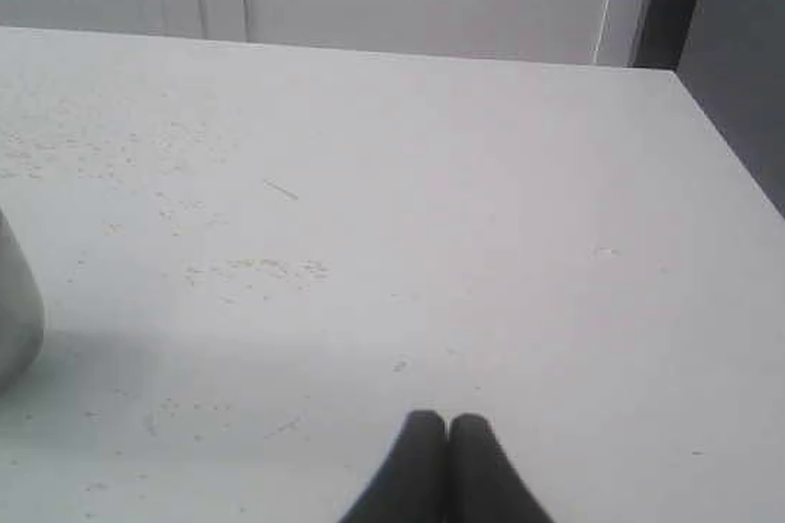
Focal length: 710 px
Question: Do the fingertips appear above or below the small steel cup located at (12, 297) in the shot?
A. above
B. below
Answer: B. below

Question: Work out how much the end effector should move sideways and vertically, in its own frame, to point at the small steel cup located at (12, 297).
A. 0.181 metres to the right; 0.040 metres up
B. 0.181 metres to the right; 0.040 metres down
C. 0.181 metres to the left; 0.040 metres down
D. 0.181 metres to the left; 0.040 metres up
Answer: C. 0.181 metres to the left; 0.040 metres down

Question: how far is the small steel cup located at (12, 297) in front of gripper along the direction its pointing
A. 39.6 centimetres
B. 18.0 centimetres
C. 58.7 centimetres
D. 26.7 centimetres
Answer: B. 18.0 centimetres

